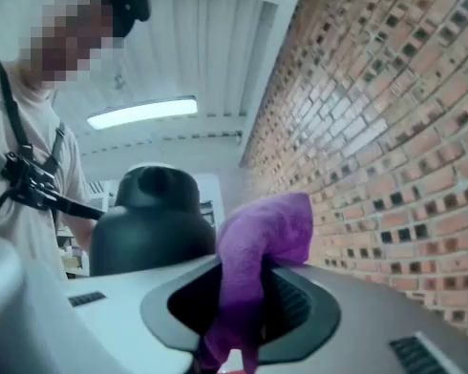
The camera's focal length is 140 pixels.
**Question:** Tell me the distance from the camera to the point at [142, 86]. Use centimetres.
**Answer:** 128.4

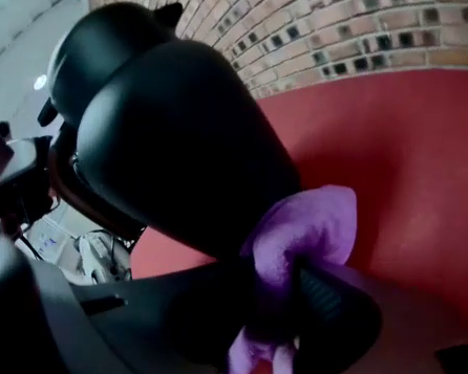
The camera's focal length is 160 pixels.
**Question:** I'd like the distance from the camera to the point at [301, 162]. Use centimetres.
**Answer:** 19.2

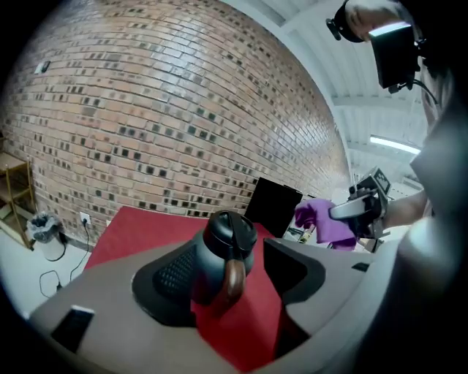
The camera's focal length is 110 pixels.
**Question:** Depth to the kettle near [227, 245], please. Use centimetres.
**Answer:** 9.4

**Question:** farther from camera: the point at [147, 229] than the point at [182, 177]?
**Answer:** No.

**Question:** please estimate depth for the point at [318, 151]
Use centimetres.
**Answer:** 129.1

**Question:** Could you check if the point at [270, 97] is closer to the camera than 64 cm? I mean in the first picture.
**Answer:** No.

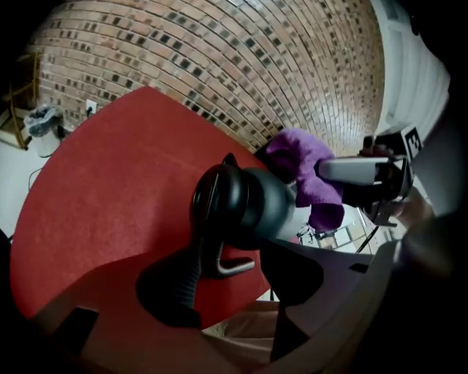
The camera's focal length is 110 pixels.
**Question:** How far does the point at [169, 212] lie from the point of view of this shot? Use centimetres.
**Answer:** 15.4

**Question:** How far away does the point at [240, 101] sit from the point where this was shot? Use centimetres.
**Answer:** 59.0

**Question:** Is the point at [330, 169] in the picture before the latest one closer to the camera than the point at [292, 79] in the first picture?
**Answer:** No.

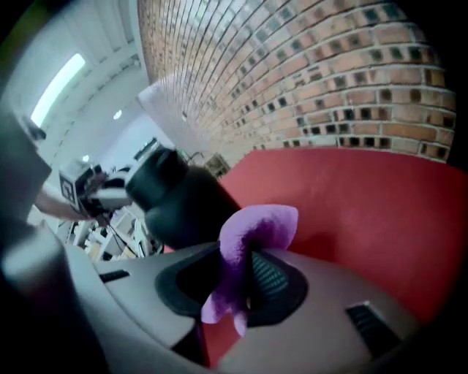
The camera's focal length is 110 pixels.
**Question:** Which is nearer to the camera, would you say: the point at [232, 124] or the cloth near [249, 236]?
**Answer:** cloth near [249, 236]

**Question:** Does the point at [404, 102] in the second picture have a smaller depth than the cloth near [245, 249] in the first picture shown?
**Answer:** No.

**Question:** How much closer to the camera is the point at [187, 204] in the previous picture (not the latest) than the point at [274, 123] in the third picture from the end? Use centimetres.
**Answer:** 64.7

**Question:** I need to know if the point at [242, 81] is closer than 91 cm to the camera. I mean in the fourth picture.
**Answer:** Yes.

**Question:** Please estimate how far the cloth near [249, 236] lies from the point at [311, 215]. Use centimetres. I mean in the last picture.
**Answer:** 14.3

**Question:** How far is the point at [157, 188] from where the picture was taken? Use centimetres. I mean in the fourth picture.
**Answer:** 15.9

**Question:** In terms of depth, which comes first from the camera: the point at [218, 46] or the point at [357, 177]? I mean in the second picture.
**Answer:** point at [357, 177]

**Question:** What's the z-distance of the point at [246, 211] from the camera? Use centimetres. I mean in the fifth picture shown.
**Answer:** 10.7

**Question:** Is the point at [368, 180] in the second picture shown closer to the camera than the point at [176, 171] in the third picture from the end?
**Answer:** Yes.

